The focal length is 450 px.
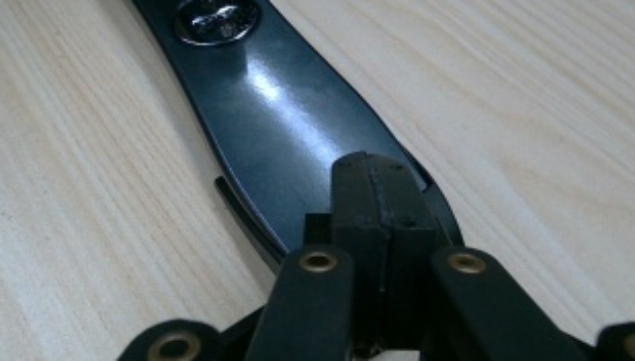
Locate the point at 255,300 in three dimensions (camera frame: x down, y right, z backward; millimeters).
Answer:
(31, -16, -117)

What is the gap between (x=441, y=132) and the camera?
146 millimetres

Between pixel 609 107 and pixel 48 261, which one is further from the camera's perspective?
pixel 609 107

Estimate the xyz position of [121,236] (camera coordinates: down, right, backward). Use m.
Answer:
(0.015, -0.053, -0.123)

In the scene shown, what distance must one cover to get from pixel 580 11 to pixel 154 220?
0.596ft

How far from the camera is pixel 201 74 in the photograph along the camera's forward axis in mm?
138

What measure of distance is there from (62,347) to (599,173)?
16.3 centimetres

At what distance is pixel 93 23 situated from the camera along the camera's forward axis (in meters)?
0.157

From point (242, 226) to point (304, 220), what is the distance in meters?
0.021

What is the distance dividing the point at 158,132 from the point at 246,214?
0.056 metres

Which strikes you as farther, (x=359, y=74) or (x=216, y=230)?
(x=359, y=74)

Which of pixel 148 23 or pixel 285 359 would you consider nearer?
pixel 285 359

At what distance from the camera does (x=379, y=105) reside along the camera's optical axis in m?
0.149

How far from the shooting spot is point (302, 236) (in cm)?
9.5

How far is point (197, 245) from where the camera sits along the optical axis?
12.4 centimetres

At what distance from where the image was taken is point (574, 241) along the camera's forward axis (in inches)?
5.16

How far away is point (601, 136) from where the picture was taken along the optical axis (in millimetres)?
149
